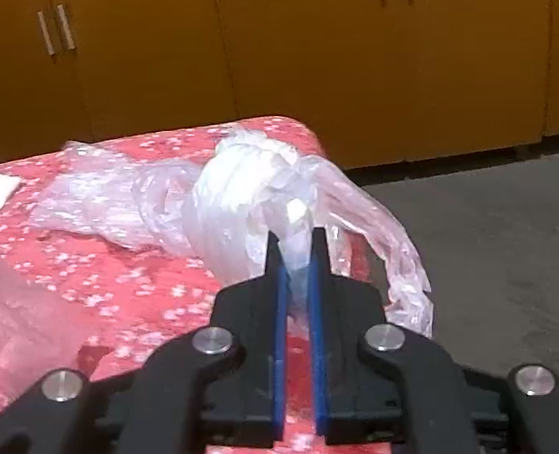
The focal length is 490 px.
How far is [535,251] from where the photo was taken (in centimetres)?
93.2

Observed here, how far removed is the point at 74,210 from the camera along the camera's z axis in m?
0.379

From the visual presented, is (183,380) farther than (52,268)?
No

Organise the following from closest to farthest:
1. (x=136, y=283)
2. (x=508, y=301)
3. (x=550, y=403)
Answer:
(x=550, y=403), (x=136, y=283), (x=508, y=301)

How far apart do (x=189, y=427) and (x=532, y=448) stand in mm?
51

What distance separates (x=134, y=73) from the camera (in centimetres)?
102.8

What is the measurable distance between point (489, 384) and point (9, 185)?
522mm

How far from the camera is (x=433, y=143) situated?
113.1cm

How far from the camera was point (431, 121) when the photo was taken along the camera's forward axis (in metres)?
1.092

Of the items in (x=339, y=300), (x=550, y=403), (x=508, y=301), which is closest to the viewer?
(x=550, y=403)

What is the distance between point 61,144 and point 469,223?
1019 millimetres

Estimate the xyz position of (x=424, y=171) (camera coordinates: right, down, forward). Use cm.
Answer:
(38.0, -13.8, 123.2)

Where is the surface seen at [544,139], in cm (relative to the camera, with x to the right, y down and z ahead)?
(72.8, -21.3, 117.6)

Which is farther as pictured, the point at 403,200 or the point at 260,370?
the point at 403,200

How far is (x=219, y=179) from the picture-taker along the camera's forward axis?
0.155 metres

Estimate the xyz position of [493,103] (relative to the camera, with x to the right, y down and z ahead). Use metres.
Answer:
(0.516, -0.279, 1.056)

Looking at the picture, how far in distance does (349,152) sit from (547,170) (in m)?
0.528

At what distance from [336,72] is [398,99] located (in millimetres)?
161

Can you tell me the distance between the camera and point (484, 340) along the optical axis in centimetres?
80.9

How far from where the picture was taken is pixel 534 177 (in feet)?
3.645

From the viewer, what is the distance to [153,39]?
0.978m

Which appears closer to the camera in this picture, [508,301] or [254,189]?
[254,189]

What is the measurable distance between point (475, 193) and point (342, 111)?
1.273 feet
